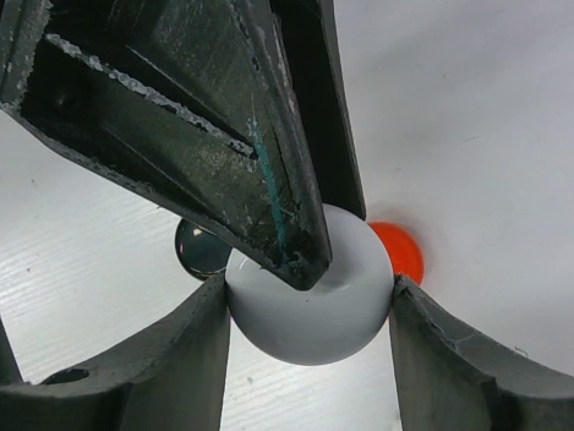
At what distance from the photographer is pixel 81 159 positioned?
11.5 centimetres

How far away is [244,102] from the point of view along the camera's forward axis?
106 millimetres

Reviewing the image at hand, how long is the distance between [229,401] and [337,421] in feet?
0.221

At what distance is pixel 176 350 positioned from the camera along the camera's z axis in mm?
89

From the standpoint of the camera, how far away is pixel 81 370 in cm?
8.0

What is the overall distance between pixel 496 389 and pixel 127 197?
0.282 meters

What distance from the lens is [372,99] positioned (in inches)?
10.86

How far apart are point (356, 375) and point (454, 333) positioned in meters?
0.194

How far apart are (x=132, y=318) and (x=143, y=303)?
1.3 centimetres

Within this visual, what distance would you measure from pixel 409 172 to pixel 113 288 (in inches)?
7.84

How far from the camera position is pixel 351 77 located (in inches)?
10.98

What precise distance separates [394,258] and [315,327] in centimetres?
13.0

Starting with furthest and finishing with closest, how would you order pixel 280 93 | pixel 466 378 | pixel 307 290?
pixel 307 290, pixel 280 93, pixel 466 378

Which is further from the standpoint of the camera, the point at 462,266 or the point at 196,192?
the point at 462,266

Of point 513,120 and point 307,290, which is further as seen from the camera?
point 513,120

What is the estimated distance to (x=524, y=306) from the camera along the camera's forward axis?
0.254 m

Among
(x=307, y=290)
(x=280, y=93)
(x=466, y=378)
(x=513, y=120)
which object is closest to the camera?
(x=466, y=378)

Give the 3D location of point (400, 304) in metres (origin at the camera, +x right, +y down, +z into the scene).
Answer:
(0.031, 0.024, 0.126)

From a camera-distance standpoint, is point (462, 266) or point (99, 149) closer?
point (99, 149)

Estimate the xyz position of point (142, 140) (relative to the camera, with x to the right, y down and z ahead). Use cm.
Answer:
(-3.5, -1.8, 11.9)

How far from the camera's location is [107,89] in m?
0.116

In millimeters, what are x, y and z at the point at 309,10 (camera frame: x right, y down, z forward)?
(6, -54, 126)

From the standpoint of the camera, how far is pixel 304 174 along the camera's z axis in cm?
10.9
